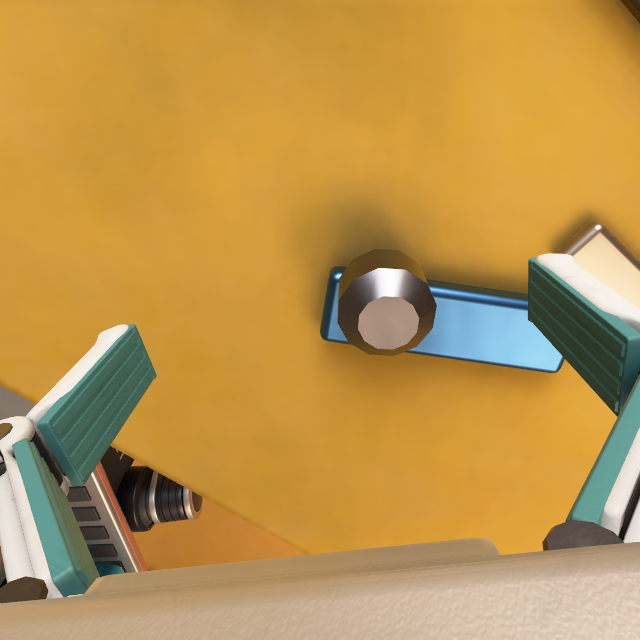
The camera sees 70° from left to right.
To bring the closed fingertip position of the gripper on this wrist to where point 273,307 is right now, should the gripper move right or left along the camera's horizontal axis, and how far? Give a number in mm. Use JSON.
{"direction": "left", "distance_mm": 28}

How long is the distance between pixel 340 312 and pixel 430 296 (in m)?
0.039

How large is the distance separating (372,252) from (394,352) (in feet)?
0.154

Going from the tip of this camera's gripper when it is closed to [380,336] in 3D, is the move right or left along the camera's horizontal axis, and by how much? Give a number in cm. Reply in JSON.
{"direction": "right", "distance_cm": 2.3}

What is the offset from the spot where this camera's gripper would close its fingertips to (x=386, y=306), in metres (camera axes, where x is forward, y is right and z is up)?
(0.018, 0.024, 0.006)

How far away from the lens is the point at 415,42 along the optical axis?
0.622ft

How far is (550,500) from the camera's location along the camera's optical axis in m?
0.305

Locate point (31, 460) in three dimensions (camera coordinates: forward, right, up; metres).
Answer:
(0.109, -0.069, -0.034)

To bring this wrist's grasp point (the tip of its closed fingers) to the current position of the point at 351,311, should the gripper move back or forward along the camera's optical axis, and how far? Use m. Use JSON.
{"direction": "forward", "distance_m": 0.023}

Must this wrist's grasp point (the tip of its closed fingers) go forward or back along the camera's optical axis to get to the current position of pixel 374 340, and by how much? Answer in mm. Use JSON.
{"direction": "forward", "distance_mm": 25}

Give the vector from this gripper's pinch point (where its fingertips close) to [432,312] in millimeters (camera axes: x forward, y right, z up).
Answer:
(26, 46, 3)

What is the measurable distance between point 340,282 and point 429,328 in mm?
46

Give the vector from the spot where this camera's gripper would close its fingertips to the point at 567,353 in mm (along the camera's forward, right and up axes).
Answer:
(-34, 72, -10)

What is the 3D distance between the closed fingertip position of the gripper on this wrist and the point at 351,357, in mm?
92

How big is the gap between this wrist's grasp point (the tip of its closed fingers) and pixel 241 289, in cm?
8.6

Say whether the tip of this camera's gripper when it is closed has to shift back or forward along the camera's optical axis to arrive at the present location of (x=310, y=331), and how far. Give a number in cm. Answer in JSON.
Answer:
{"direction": "forward", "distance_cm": 8.2}

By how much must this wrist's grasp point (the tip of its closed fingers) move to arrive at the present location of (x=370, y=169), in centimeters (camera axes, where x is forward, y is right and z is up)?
(4.1, 2.0, 7.0)

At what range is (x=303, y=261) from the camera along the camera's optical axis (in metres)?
0.236

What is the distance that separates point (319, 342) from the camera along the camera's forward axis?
0.257m

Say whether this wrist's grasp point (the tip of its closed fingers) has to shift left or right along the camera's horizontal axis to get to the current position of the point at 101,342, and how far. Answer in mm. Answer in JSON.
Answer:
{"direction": "left", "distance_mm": 81}
